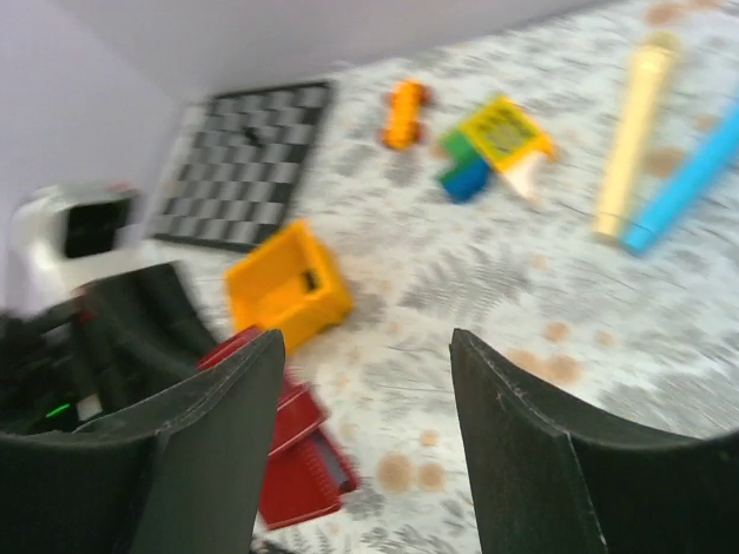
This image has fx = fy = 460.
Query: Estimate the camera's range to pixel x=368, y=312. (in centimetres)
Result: It's about 58.4 cm away.
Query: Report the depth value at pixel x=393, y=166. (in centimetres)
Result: I'd estimate 65.0 cm.
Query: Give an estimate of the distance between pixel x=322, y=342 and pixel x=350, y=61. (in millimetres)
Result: Approximately 481 mm.
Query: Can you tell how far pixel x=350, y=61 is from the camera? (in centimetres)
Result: Depth: 77.7 cm.
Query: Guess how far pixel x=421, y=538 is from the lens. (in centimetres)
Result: 45.8 cm.
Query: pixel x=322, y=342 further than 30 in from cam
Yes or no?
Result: no
